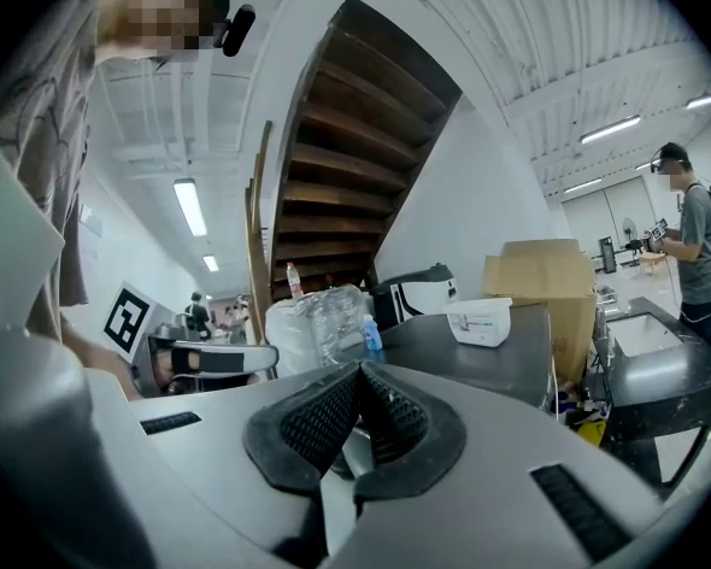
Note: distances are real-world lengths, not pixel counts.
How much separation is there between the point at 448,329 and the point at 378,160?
4.772 ft

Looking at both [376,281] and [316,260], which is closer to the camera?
[316,260]

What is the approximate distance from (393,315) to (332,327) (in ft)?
2.105

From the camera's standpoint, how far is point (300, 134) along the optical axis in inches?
36.27

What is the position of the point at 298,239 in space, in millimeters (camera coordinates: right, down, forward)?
(-523, -409, 1584)

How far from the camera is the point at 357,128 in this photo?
1.003m

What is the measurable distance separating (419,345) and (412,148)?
5.635ft

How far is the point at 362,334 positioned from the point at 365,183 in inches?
47.84

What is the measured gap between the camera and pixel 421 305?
127.0 cm

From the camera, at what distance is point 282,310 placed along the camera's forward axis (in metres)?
0.957

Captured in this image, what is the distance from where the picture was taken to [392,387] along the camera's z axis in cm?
8.1

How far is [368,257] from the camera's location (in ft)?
7.338

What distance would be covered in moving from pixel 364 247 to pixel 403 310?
0.958 meters

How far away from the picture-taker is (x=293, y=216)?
1371 millimetres

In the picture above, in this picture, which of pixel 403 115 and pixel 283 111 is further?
pixel 403 115

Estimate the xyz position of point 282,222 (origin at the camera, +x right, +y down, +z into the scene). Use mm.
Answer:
(-572, -481, 1318)

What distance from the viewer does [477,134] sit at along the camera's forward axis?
42.01 inches

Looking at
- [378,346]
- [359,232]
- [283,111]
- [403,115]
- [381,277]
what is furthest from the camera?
[381,277]

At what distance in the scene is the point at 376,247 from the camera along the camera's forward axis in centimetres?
209.4

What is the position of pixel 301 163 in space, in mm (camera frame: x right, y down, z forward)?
(-353, -782, 1014)

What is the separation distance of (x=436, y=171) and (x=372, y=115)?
769 millimetres

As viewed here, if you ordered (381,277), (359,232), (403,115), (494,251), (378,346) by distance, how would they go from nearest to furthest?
(378,346) → (403,115) → (494,251) → (359,232) → (381,277)

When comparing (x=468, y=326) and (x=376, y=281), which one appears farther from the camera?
(x=376, y=281)
